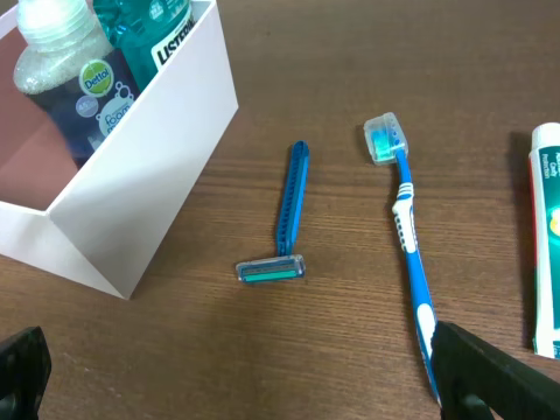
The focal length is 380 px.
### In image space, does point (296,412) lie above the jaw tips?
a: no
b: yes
a

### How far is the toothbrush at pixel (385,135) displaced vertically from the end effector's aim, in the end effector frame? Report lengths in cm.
Up: 0.9 cm

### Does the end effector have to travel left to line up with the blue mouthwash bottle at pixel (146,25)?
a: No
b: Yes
b

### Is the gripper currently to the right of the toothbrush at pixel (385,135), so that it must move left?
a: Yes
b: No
b

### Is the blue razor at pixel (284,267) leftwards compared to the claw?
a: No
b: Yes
a

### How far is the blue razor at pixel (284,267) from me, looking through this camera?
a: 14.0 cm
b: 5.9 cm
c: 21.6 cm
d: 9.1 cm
c

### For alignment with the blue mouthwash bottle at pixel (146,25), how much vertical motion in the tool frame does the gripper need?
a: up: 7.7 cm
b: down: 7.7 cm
a

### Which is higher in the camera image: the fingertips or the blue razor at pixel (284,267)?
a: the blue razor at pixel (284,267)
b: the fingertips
a

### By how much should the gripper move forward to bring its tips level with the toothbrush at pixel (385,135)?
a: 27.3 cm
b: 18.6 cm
b

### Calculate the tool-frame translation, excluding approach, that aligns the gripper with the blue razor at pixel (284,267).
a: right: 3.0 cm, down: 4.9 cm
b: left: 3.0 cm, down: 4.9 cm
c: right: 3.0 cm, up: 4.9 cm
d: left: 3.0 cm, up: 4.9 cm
a

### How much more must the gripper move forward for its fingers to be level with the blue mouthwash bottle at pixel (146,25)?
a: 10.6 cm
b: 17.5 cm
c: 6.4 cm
b

